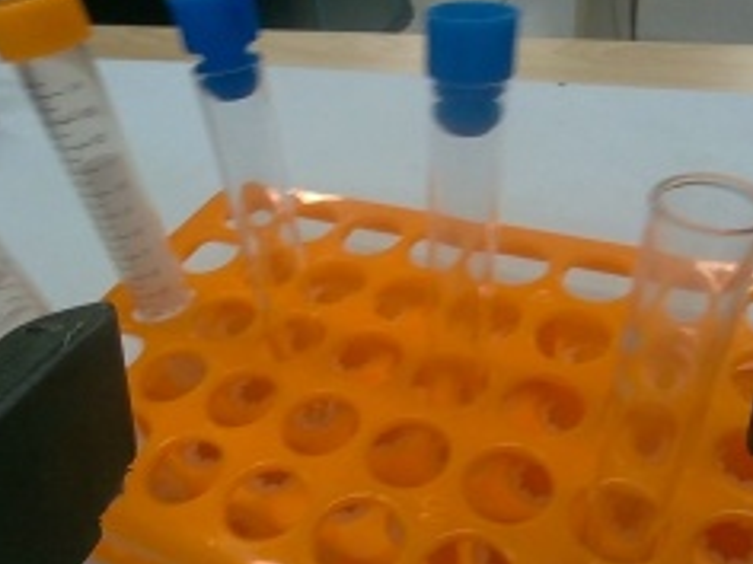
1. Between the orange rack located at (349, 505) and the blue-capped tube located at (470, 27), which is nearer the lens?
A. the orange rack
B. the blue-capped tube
B
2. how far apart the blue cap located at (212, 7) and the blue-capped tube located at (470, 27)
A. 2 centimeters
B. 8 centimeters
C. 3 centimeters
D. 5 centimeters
D
